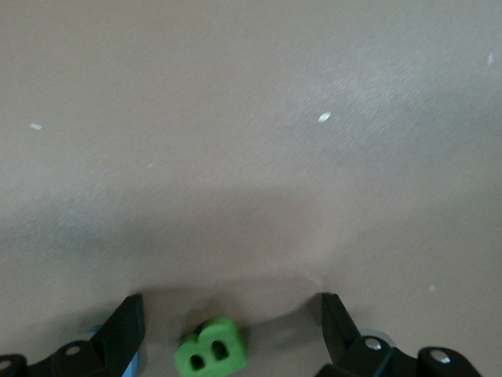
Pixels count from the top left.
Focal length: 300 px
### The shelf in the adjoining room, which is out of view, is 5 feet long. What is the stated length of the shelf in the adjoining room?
The shelf is stated to be 5 feet long.

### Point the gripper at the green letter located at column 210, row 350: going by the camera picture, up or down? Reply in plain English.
Judging by the wrist camera, the tool tip reaches alignment with the green letter located at column 210, row 350 by moving down.

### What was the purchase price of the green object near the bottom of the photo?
Cannot be determined from the photo.

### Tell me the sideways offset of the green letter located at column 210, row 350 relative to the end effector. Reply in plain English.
To line the gripper up with the green letter located at column 210, row 350, it needs to move 9 mm to the left.

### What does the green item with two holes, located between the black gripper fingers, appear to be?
A letter B

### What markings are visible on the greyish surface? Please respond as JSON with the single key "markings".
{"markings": "a few small pale specks"}

